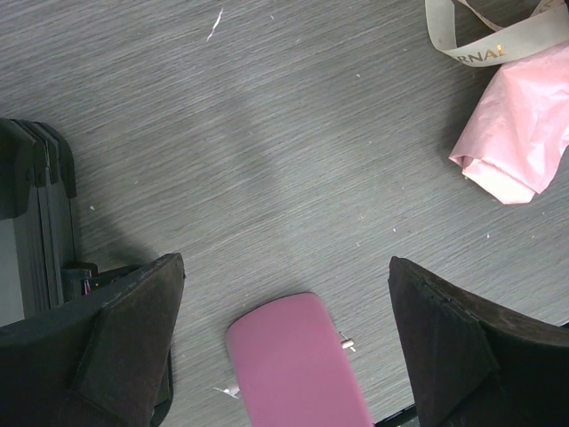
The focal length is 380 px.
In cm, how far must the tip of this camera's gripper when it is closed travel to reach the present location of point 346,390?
12.2

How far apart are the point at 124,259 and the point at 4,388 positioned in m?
0.251

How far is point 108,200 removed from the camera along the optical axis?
28.5 centimetres

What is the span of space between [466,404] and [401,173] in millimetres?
259

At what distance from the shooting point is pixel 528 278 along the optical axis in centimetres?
36.7

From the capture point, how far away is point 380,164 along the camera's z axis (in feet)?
1.047

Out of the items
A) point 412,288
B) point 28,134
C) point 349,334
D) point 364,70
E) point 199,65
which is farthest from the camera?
point 349,334

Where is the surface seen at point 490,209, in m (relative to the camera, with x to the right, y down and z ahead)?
(0.188, -0.004, 0.346)

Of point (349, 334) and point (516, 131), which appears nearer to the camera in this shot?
point (516, 131)

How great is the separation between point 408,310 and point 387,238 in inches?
8.49

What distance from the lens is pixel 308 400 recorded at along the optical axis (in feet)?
0.741

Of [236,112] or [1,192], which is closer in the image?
[1,192]

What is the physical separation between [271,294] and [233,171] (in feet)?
0.350

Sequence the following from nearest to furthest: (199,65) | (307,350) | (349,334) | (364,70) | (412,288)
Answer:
(412,288) → (307,350) → (199,65) → (364,70) → (349,334)

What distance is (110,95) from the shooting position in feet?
0.896

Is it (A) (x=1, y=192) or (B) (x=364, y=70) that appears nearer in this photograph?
(A) (x=1, y=192)

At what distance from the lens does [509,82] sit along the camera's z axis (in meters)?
0.286

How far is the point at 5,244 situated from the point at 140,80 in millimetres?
145

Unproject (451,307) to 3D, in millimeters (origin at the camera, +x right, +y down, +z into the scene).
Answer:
(40, 22, 91)

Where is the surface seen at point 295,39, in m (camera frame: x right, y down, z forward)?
(0.009, -0.131, 0.289)

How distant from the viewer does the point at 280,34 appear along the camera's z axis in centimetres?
28.6

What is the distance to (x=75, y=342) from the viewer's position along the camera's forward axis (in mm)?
75

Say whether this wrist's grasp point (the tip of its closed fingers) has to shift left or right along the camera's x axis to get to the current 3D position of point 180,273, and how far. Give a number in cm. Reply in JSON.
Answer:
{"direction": "left", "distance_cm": 3.9}

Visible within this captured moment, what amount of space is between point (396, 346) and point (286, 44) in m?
0.278

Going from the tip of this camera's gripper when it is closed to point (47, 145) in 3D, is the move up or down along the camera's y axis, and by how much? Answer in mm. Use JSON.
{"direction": "up", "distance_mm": 58}

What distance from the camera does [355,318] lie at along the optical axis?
34.0 cm

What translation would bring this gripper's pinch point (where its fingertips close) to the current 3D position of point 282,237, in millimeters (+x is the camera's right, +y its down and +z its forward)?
(-1, 1, 166)
